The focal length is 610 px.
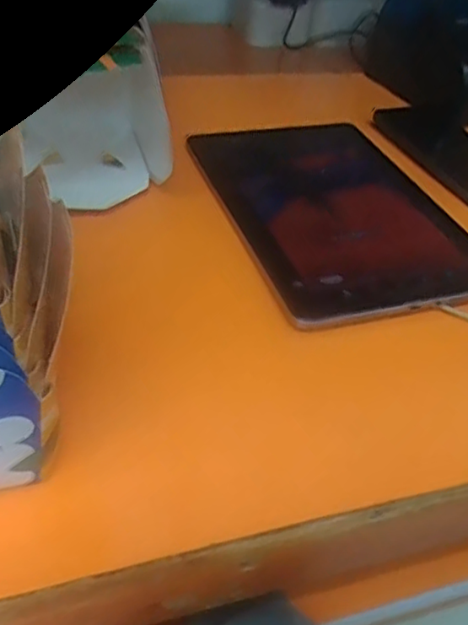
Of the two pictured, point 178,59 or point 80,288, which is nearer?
point 80,288

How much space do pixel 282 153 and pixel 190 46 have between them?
0.277 m

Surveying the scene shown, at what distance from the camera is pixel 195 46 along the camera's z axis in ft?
2.362

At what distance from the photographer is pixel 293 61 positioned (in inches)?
29.51

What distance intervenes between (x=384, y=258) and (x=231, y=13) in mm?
494

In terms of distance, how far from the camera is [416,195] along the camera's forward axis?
0.482 metres

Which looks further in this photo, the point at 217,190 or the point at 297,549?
the point at 217,190

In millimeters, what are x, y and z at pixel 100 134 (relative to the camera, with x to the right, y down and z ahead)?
(-106, -141, 494)

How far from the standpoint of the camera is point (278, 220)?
17.60 inches

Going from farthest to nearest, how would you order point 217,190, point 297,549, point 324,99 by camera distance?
point 324,99 > point 217,190 > point 297,549

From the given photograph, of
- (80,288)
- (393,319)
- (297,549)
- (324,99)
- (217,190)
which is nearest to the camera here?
(297,549)

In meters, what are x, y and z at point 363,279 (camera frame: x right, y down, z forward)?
(0.085, -0.021, 0.400)

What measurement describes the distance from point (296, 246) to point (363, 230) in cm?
5.6

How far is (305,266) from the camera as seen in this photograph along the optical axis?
404mm

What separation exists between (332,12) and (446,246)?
432 millimetres

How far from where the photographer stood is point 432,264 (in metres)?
0.421

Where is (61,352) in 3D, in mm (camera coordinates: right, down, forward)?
(-115, 27, 404)

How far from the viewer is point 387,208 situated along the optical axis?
1.499 feet

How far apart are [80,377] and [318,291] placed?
167 mm

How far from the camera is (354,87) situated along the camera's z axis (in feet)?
2.185

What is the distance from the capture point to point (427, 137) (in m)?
0.629

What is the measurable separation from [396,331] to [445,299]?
0.044 metres

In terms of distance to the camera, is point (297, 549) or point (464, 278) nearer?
point (297, 549)
